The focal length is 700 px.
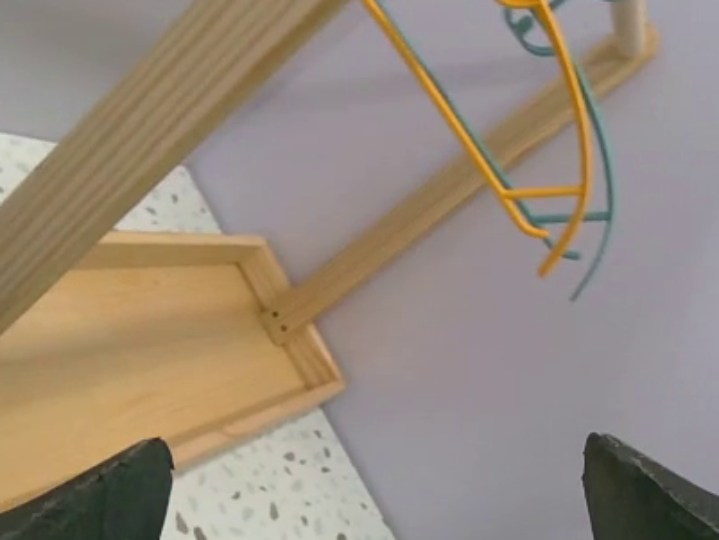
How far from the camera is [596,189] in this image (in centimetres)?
79.3

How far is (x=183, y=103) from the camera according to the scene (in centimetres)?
34.4

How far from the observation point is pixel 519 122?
0.797m

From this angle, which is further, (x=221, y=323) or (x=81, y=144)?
(x=221, y=323)

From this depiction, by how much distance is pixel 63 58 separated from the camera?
702mm

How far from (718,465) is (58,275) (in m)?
0.703

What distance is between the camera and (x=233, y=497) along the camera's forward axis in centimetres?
70.4

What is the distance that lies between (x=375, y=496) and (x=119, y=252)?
1.499 feet

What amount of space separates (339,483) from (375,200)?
365mm

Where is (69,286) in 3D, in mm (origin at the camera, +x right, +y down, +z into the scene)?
(-274, 17, 686)

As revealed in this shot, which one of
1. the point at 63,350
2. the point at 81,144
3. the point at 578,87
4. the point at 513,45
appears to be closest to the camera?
the point at 81,144

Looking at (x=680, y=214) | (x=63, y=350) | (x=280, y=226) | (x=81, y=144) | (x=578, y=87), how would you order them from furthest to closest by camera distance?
(x=280, y=226) > (x=680, y=214) > (x=63, y=350) > (x=578, y=87) > (x=81, y=144)

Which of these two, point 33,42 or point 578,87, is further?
point 33,42

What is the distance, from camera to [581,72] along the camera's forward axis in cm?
76.3

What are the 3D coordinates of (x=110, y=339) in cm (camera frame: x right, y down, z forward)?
(-23.8, 6.8, 68.8)

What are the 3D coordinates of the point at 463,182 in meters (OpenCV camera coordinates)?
(0.122, -0.101, 0.818)

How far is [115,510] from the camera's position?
0.119m

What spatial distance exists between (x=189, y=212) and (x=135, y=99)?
61.2 cm

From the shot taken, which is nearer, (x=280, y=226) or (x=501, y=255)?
(x=501, y=255)

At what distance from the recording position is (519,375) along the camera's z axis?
2.751 ft

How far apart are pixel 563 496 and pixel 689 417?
17.8 cm

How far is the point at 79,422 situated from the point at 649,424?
1.971 ft

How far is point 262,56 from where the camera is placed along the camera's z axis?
327 mm
